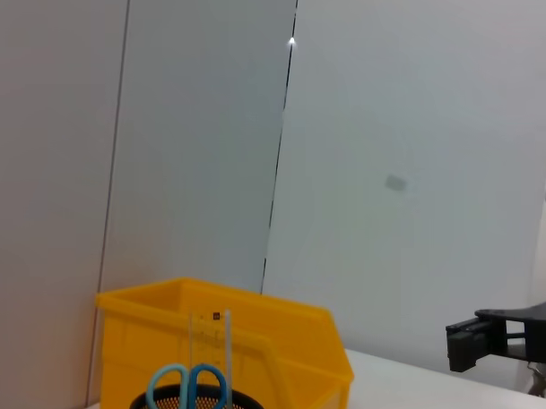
Operator: Is the yellow trash can at pixel column 250, row 335 nearer to the point the photo was taken from than point column 520, row 251? Write 1 for yes and 0 for no.
Robot: 1
Operator: Could you estimate how far the scissors at pixel column 187, row 387 is from the camera? No need to be exact.
Robot: ~0.35 m
Operator: the depth at point column 86, row 63? No need to be exact.
Robot: ~0.49 m
Operator: How far is point column 377, row 262 from me, looking through this camera? No need to be exact.
Robot: ~0.85 m
Operator: Calculate the distance from the scissors at pixel column 187, row 387 to point column 377, row 262. No need to be exact.
Robot: ~0.55 m
Operator: What distance separates point column 445, row 72 from the camera? No need to be exact.
Robot: ~0.81 m
Operator: Give the depth of point column 263, row 293 relative to the camera. No need to be exact.
Robot: ~0.92 m
